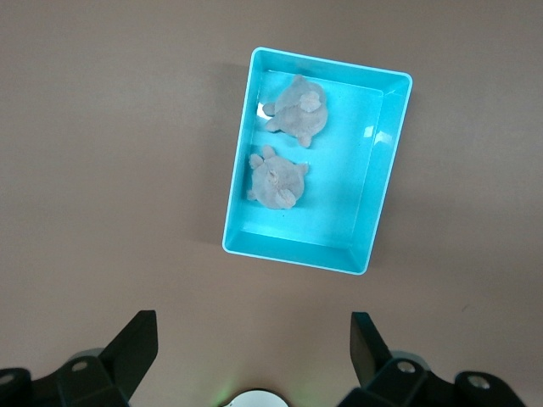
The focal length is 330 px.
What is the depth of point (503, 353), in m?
0.678
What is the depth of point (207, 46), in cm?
57.3
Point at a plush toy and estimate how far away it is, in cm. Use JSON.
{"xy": [277, 178], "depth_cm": 54.2}
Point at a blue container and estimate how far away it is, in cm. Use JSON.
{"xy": [328, 231], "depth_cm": 63.4}
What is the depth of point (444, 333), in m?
0.671
